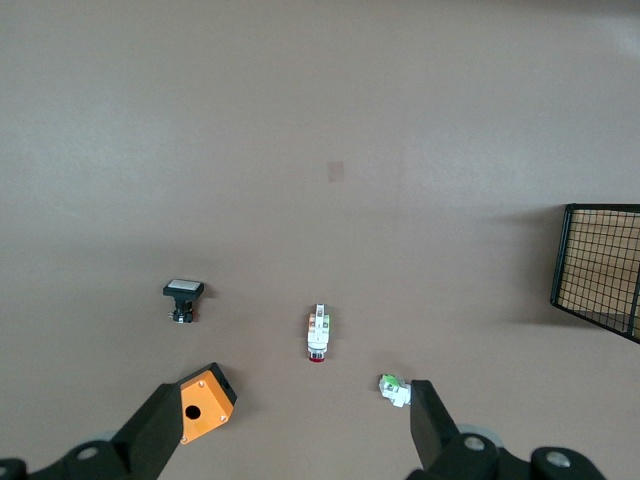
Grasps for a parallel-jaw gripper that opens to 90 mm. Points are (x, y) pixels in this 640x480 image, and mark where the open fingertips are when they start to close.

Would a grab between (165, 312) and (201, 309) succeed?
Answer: Yes

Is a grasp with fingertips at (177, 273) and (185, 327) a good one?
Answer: Yes

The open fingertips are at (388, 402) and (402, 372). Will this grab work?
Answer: Yes

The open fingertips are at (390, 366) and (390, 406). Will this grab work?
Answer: Yes

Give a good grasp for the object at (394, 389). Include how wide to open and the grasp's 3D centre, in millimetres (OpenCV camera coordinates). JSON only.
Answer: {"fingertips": [[384, 399], [397, 372]], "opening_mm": 50, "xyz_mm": [105, 220, 599]}

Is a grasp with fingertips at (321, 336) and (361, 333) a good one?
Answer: No

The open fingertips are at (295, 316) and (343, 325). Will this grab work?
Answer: Yes

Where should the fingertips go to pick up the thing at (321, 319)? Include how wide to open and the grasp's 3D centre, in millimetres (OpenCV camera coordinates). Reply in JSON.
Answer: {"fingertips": [[302, 331], [334, 331]], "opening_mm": 49, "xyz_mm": [-7, 131, 587]}

